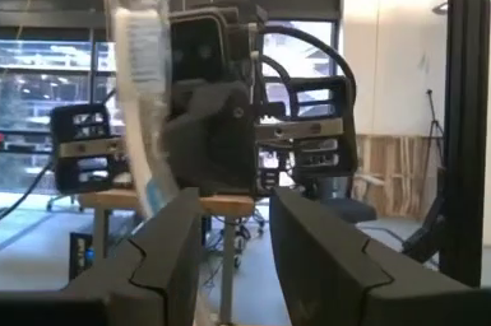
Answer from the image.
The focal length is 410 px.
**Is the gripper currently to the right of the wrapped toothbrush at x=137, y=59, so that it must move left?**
Yes.

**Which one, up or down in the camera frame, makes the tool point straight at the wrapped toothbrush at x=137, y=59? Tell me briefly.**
Head up to aim at the wrapped toothbrush at x=137, y=59.

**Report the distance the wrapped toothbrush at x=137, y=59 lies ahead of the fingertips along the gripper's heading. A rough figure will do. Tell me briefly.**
51 mm in the pointing direction.

